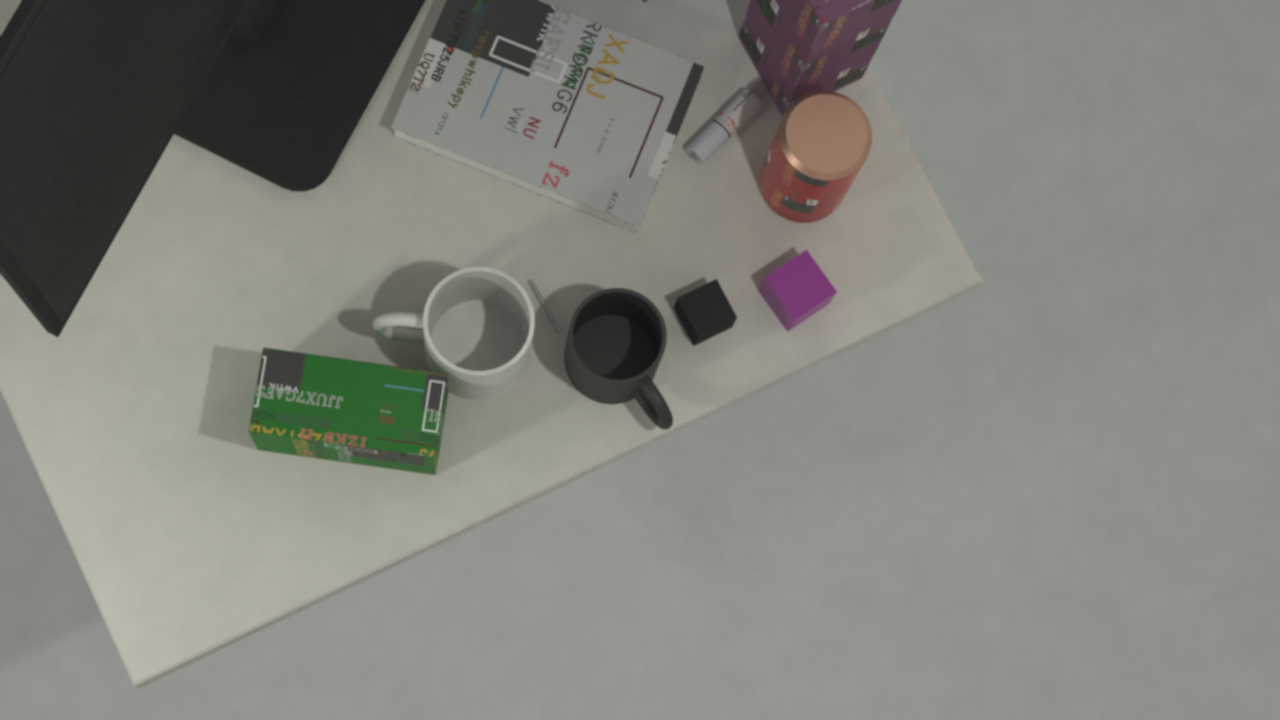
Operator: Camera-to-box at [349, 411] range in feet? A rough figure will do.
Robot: 5 feet
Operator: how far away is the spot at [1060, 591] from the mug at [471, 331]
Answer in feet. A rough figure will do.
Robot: 3 feet
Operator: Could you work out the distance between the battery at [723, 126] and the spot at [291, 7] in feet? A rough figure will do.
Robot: 1 foot
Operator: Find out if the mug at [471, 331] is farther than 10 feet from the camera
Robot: no
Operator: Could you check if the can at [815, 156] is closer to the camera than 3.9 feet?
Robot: no
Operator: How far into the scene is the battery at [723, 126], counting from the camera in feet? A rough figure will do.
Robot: 6 feet
